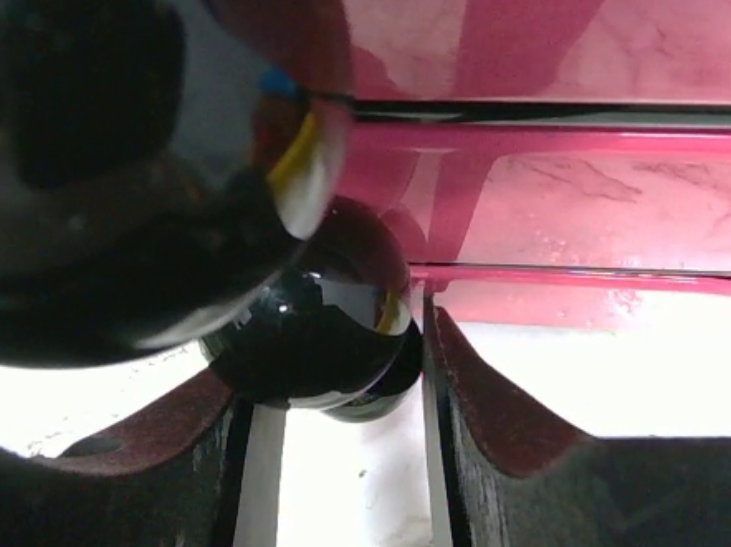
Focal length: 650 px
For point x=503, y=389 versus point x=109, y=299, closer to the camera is point x=109, y=299.
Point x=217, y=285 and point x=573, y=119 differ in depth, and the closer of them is point x=217, y=285.
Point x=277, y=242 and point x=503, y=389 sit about five centimetres from each other.
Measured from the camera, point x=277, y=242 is six centimetres away.
